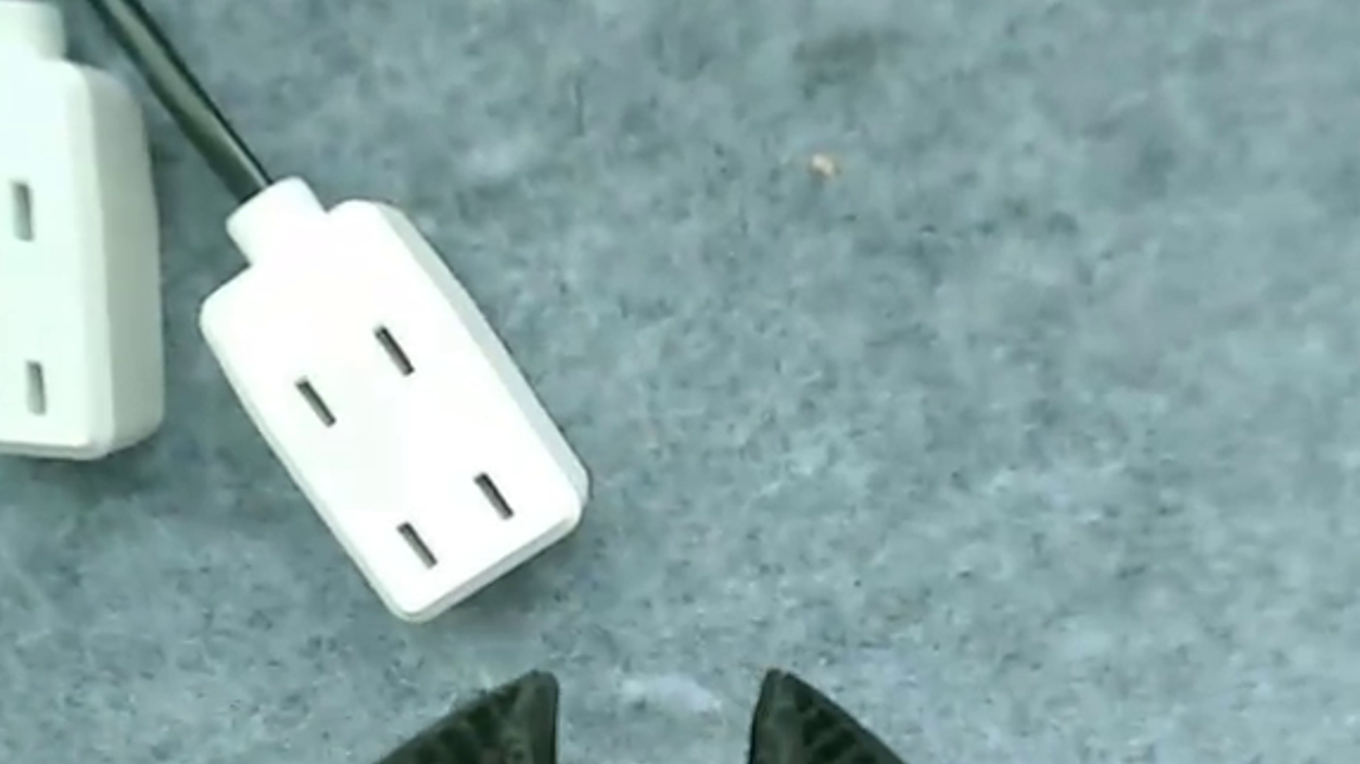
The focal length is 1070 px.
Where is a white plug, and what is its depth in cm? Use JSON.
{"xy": [366, 364], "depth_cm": 13.2}
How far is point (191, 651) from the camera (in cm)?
16.4
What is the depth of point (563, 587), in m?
0.16
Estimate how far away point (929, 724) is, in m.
0.16
